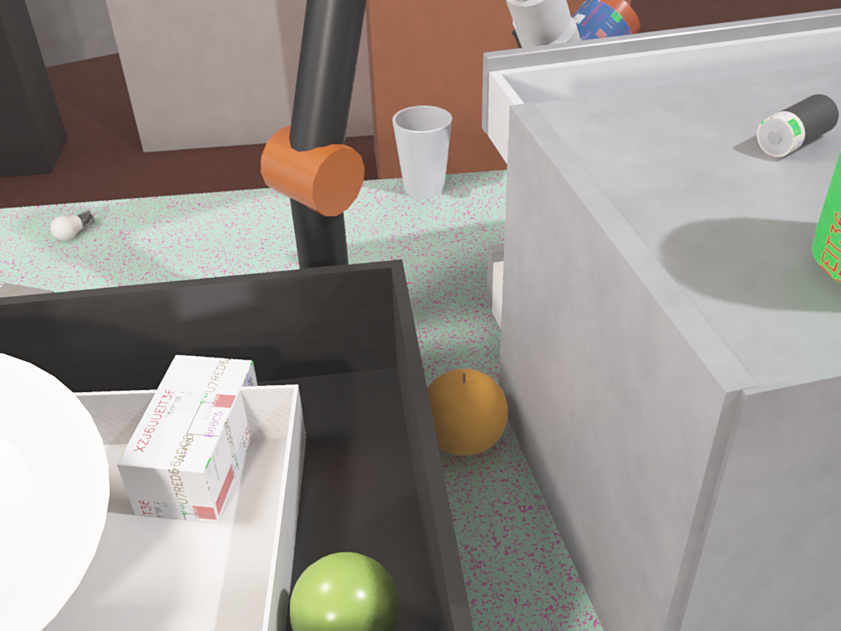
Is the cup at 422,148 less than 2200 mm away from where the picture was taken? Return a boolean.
true

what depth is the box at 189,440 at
679 mm

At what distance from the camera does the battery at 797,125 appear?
539 mm

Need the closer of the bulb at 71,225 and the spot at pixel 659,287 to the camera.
the spot at pixel 659,287

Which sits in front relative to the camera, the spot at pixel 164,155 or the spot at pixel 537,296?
the spot at pixel 537,296

